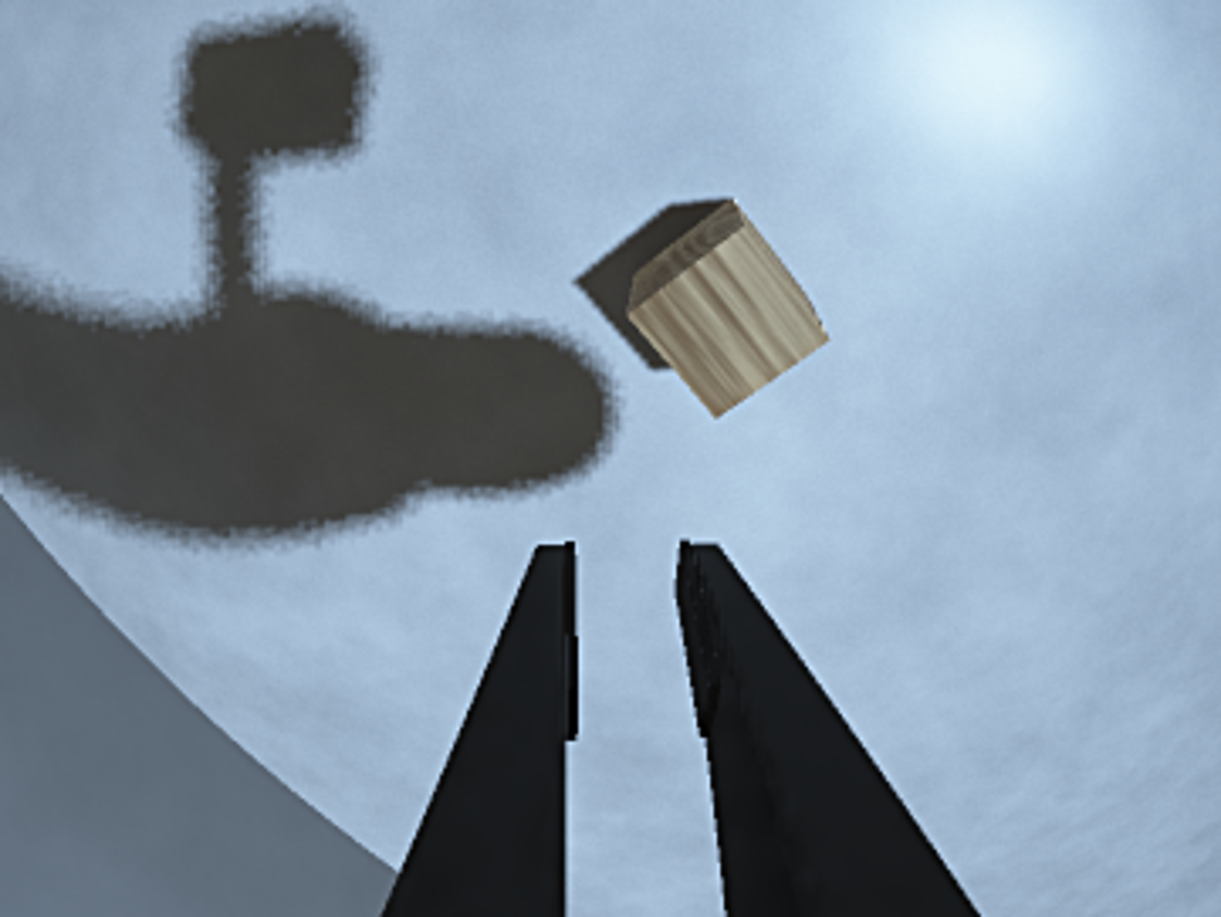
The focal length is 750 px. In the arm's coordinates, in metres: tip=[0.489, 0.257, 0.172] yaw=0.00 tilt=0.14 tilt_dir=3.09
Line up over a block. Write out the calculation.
Block: pixel (725, 309)
Where the gripper would land: (647, 353)
Error right in the picture: about 0.017 m
Error up in the picture: about 0.024 m
Picture right, in the arm's axes = (cos(yaw), sin(yaw)) = (cos(0.00), sin(0.00)) = (1.000, 0.000)
Picture up, in the arm's axes = (-sin(yaw), cos(yaw)) = (0.000, 1.000)
Move = error right * picture right + error up * picture up = 0.017 * (1.000, 0.000) + 0.024 * (0.000, 1.000) = (0.017, 0.024) m
Target = tip + move = (0.489, 0.257) + (0.017, 0.024) = (0.506, 0.281) m
Length of the move = sqrt(0.017^2 + 0.024^2) = 0.029 m
Lined up already (within 0.02 m)? 0.029 >= 0.02, so no
